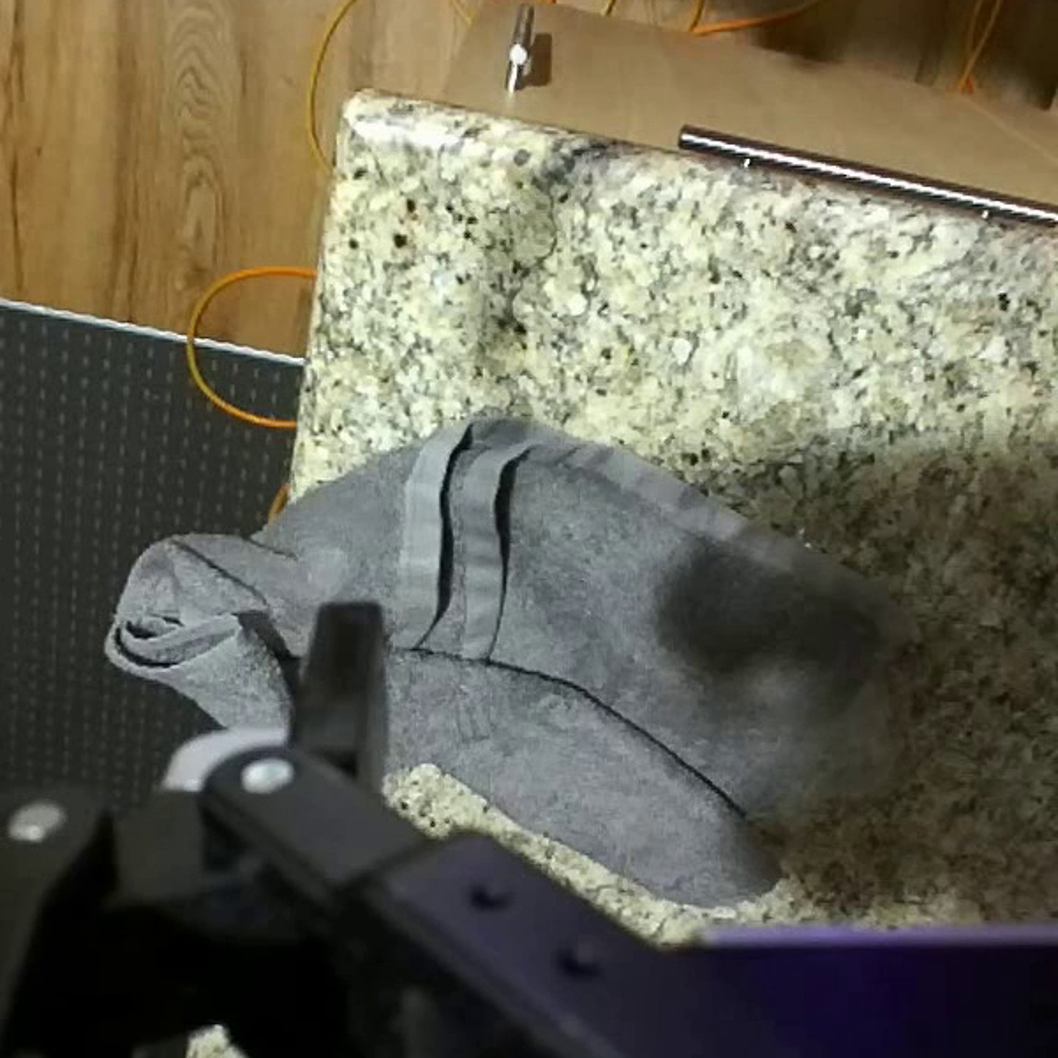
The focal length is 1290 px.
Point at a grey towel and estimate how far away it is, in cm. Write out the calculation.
Pixel: (584, 612)
Endpoints: (264, 526), (888, 771)
Size in pixels = sqrt((888 - 264)^2 + (771 - 526)^2) = 670 px
True size: about 37.1 cm
Depth = focal length * true size / size in pixels = 1290 * 37.1 / 670 = 71.4 cm
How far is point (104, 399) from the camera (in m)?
1.57
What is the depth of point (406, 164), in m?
0.59
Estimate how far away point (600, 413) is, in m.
0.64
